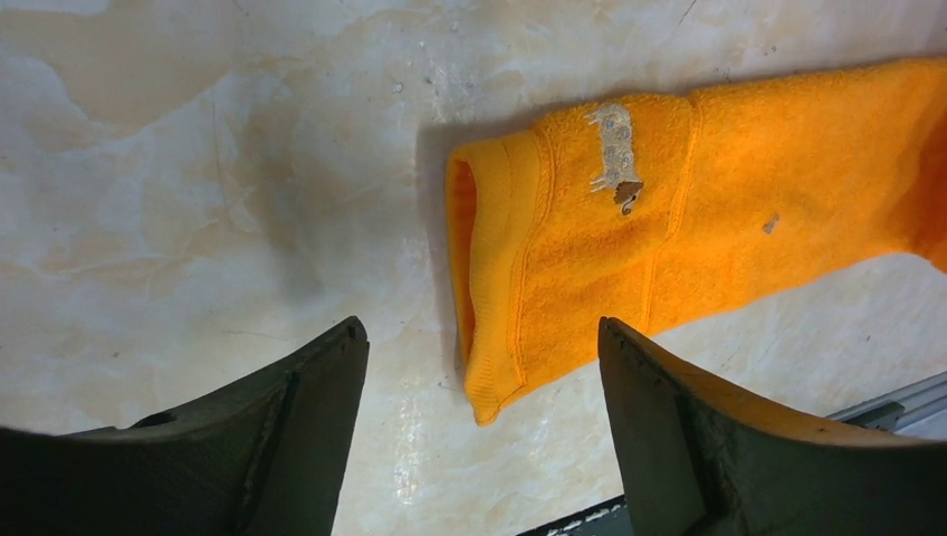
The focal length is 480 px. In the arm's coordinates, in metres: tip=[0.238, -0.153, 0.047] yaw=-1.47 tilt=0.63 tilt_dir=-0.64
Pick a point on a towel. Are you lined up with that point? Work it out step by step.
Towel: at (669, 206)
Going straight down, the gripper lands at: (436, 282)
Error right in the picture ≈ 0.099 m
Error up in the picture ≈ 0.020 m
Picture right, in the arm's axes = (cos(yaw), sin(yaw)) = (cos(-1.47), sin(-1.47)) = (0.101, -0.995)
Picture up, in the arm's axes = (-sin(yaw), cos(yaw)) = (0.995, 0.101)
Move = error right × picture right + error up × picture up = 0.099 × (0.101, -0.995) + 0.020 × (0.995, 0.101) = (0.030, -0.096) m
Goal = tip + move = (0.238, -0.153) + (0.030, -0.096) = (0.268, -0.249) m
Distance to move = √(0.030² + (-0.096)²) = 0.101 m
Lined up (within 0.02 m)? 0.101 ≥ 0.02, so no
